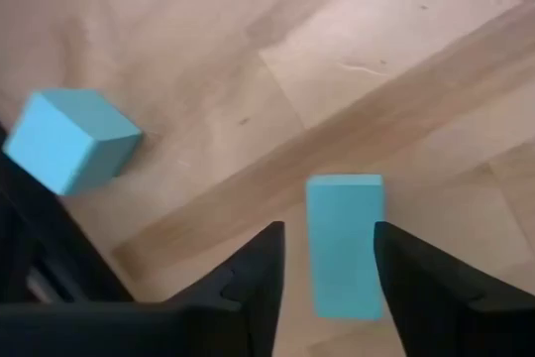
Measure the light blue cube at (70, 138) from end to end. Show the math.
Physical size ≈ 4.2 cm
Edge pixels: (38, 179), (104, 97)
Size in the image = √((104 - 38)² + (179 - 97)²) = 105 px
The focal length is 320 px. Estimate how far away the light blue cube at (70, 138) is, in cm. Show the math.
Depth = focal length · physical size / size in the image = 320 · 4.2 / 105 = 12.8 cm
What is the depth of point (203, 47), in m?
0.130
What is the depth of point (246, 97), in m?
0.133
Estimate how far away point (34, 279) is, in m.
0.149
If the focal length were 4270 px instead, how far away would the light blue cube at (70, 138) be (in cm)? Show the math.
Depth = focal length · physical size / size in the image = 4270 · 4.2 / 105 = 170.8 cm
